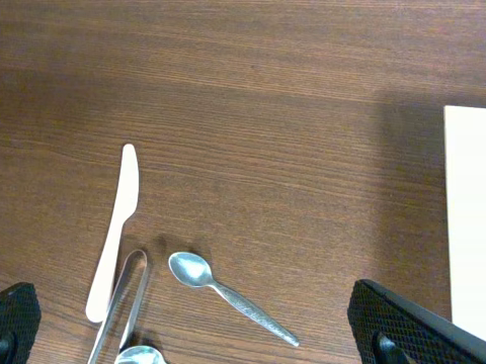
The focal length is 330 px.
Moving the patterned metal spoon at [225, 293] over to the white plastic knife at [114, 233] requires a horizontal shift in the frame to the left.
Sliding the white plastic knife at [114, 233] over to the patterned metal spoon at [225, 293] would move it in the image in this vertical direction: down.
